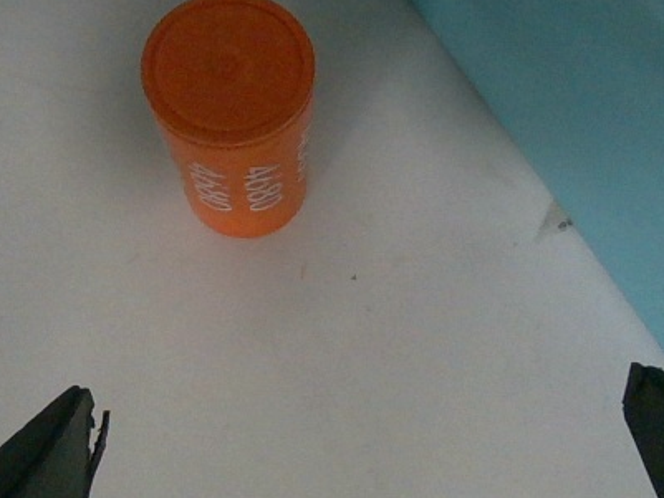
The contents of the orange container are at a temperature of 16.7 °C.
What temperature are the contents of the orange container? 16.7 °C
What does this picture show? An orange cylindrical container with white markings stands on a pale surface beside a light blue-green area, with dark gripper tips at the lower corners.
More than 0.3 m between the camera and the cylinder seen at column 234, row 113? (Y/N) N
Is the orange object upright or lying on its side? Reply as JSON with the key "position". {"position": "upright"}
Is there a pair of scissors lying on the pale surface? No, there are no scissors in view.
